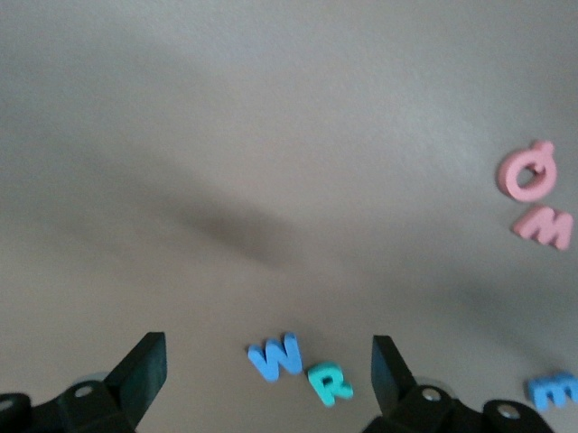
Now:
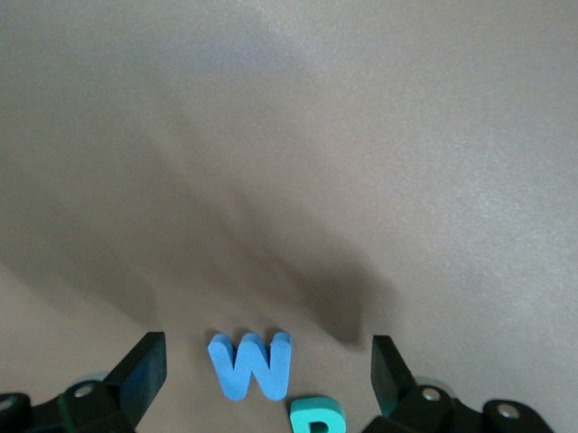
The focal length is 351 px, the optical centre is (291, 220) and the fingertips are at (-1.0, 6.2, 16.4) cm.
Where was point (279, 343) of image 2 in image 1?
[289, 339]
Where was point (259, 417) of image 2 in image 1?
[290, 385]
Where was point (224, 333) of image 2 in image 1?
[255, 344]
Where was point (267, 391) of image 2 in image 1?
[290, 369]
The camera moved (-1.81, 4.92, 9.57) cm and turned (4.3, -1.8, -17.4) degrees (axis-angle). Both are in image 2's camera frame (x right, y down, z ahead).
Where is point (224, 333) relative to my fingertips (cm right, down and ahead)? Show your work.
In image 1: (255, 344)
Lens distortion: small
With the camera's turn undone = (255, 344) rotated by (-4.3, 1.8, 17.4) degrees = (225, 358)
Shift in y = 358 - 333 = 25 px
Pixels from centre = 358 - 220 = 138 px
Depth = (focal length * move down - pixels from centre * move ahead) / shift = (351 * 4.92 - 138 * 9.57) / 25 = (1726.92 - 1320.66) / 25 = 406.26 / 25 = 16.3 cm
Right of the camera = (x - centre x) * depth / focal length = (224 - 291) * 16.3 / 351 = -3.1 cm
Down from the camera = (y - centre y) * depth / focal length = (333 - 220) * 16.3 / 351 = 5.2 cm
Offset = (right, down, depth) - fingertips = (-3.1, 5.2, 16.3) - (-1.0, 6.2, 16.4) = (-2.1, -1.0, -0.1) cm
If I closed now, would that point be between the fingertips? maybe
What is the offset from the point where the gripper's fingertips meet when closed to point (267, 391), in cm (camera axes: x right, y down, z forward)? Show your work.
In image 1: (290, 369)
Lens distortion: small, but the shift is too small to rely on once the turn is undone
Estimated depth ≈ 16.1 cm
Right of the camera = (x - centre x) * depth / focal length = (267 - 291) * 16.1 / 351 = -1.1 cm
Down from the camera = (y - centre y) * depth / focal length = (391 - 220) * 16.1 / 351 = 7.8 cm
Offset = (right, down, depth) - fingertips = (-1.1, 7.8, 16.1) - (-1.0, 6.2, 16.4) = (-0.1, 1.6, -0.3) cm
If I closed now, would that point be between the fingertips? maybe
